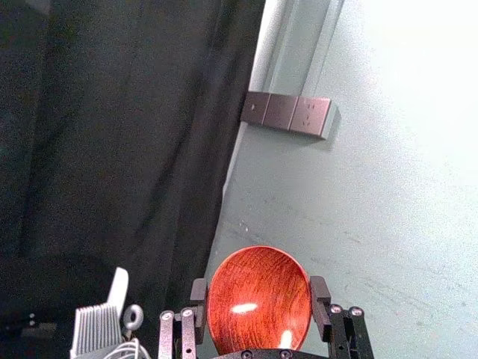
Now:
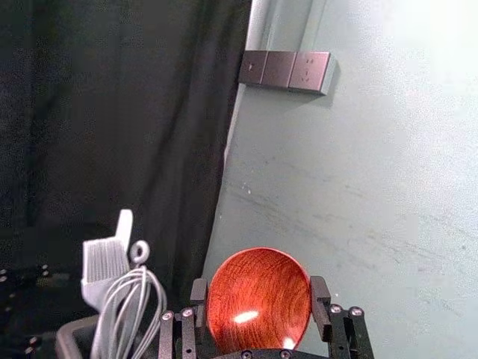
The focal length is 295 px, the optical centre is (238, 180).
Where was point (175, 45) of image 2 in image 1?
[180, 84]
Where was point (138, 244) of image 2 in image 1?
[132, 308]
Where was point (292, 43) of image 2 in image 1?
[294, 88]
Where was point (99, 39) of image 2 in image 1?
[107, 76]
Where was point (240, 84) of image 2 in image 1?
[242, 122]
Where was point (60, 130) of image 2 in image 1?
[61, 162]
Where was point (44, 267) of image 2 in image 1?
[31, 316]
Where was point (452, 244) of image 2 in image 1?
[451, 300]
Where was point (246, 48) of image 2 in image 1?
[250, 89]
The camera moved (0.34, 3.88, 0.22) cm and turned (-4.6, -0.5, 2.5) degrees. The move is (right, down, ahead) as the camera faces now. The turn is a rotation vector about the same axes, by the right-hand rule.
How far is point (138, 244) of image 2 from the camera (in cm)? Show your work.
Same point in image 1: (132, 308)
Lens distortion: small
With the camera's turn undone = (132, 308) rotated by (4.6, 0.5, -2.5) degrees = (143, 285)
Parallax in y = 285 - 244 = 41 px
Pixels from centre = 285 - 180 = 105 px
Depth = (focal length * move down - pixels from centre * move ahead) / parallax = (295 * 3.88 - 105 * 0.22) / 41 = (1144.6 - 23.1) / 41 = 1121.5 / 41 = 27.4 cm
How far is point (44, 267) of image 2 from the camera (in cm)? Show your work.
Same point in image 1: (31, 316)
Lens distortion: small
With the camera's turn undone = (31, 316) rotated by (4.6, 0.5, -2.5) degrees = (47, 296)
Parallax in y = 296 - 267 = 29 px
Pixels from centre = 296 - 180 = 116 px
Depth = (focal length * move down - pixels from centre * move ahead) / parallax = (295 * 3.88 - 116 * 0.22) / 29 = (1144.6 - 25.52) / 29 = 1119.08 / 29 = 38.6 cm
